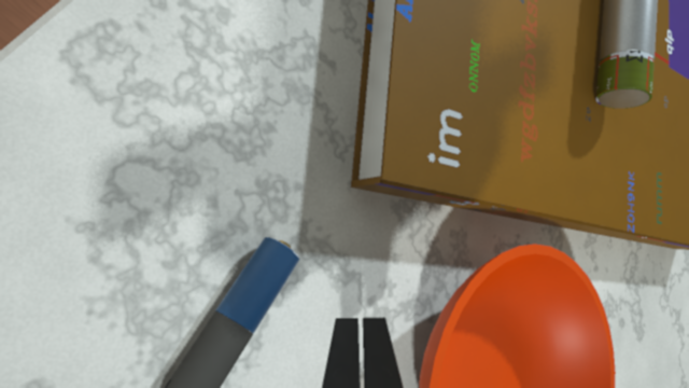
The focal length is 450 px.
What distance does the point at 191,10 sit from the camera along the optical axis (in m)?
0.111

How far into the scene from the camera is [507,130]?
0.486 ft

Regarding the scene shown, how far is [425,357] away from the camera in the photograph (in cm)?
12.3

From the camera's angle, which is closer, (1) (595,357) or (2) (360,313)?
(2) (360,313)

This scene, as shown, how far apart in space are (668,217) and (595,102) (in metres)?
0.071

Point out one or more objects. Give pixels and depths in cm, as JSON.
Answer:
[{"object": "battery", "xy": [236, 317], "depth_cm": 10.1}, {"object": "bowl", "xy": [522, 328], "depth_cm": 16.3}, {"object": "book", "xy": [523, 116], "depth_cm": 15.3}]

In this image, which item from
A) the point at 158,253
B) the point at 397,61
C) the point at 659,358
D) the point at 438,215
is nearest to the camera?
the point at 158,253

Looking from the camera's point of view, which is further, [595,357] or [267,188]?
[595,357]

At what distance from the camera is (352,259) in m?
0.131

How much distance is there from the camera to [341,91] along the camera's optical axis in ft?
0.435

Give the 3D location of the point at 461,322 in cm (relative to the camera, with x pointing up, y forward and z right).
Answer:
(-4.2, 14.7, 3.8)

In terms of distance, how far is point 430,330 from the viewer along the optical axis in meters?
0.145

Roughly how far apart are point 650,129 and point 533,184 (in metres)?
0.090

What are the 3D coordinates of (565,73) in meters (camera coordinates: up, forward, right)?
(0.045, 0.169, 0.083)

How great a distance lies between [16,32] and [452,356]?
3.012 ft

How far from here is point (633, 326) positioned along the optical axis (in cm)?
21.2

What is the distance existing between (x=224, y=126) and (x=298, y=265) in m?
0.041

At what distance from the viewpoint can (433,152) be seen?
0.130 m
